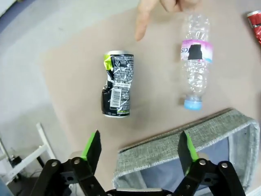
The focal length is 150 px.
Would you mind estimating how wide the dark can at (117, 84) is, in inches?

1.6

The dark can at (117, 84) length, in inches?

4.3

the depth at the dark can at (117, 84), in inches?

9.4

